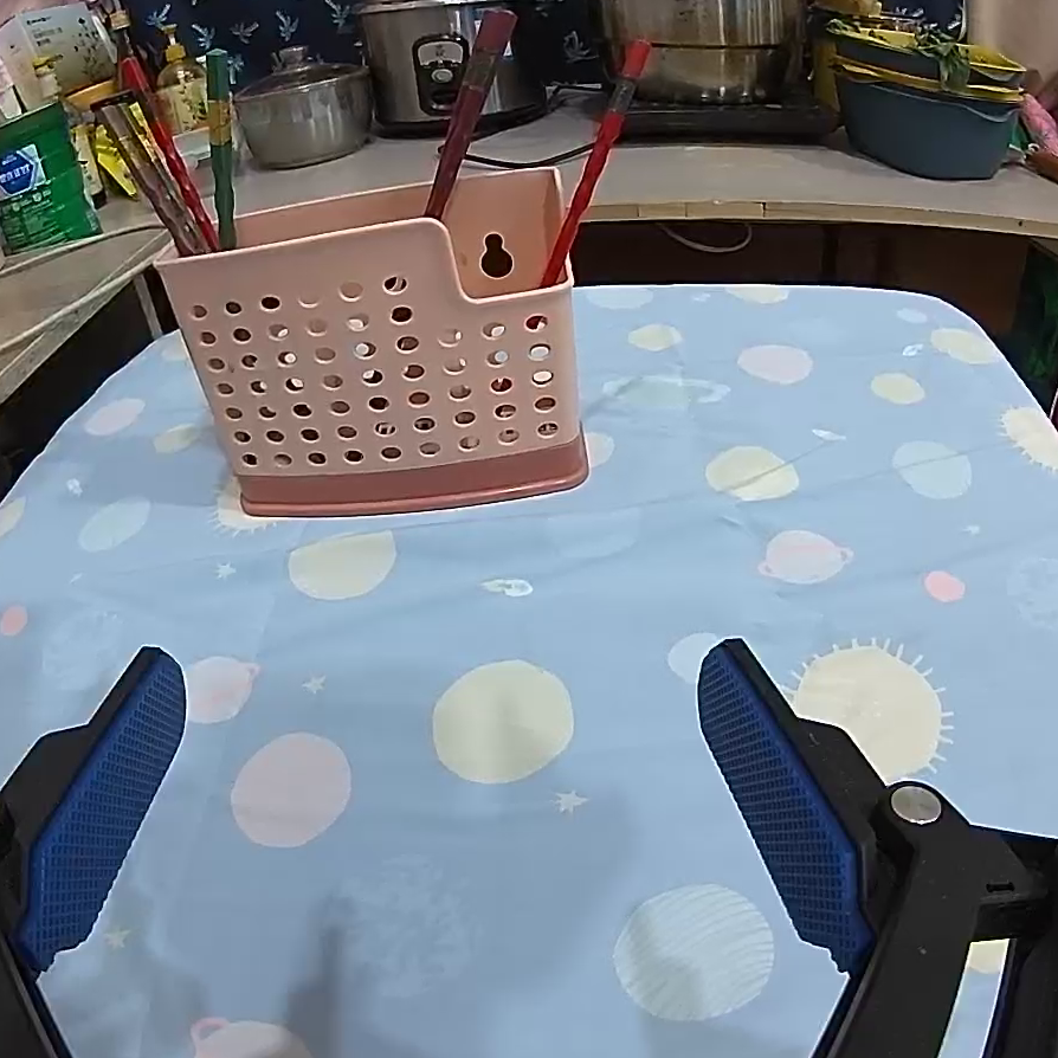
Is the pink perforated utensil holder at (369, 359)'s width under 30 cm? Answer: yep
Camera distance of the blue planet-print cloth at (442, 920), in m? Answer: 0.202 m
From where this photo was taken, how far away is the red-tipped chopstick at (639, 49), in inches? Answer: 11.5 in
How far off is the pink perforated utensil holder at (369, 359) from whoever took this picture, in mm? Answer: 322 mm
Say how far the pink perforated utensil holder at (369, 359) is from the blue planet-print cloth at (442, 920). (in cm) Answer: 22.9 cm
